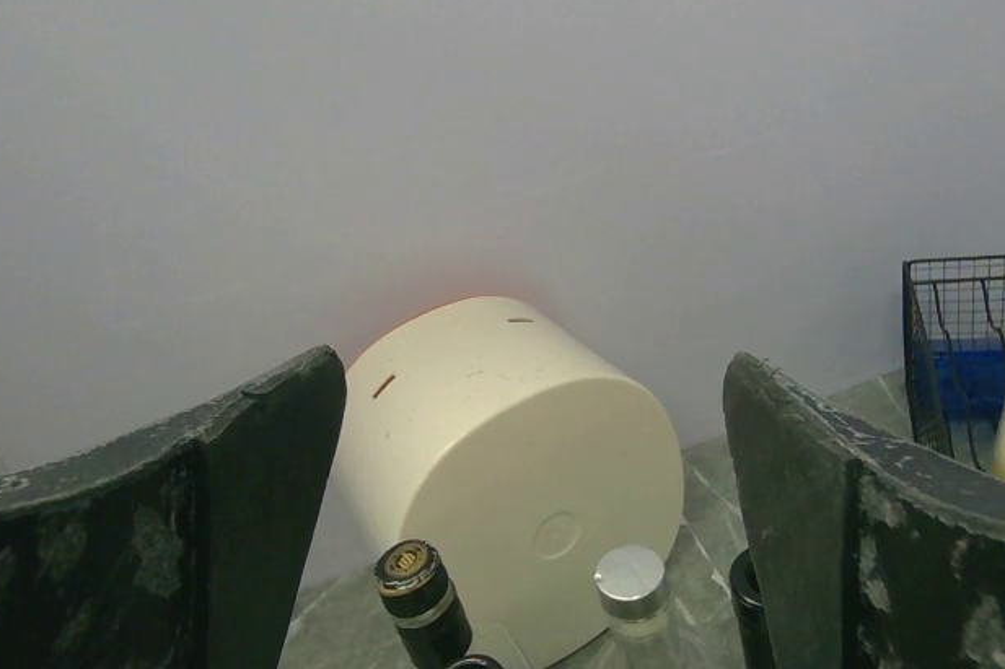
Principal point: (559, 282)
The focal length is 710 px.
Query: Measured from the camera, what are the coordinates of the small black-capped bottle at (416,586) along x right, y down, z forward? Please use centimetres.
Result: (-5.9, 12.5, 28.7)
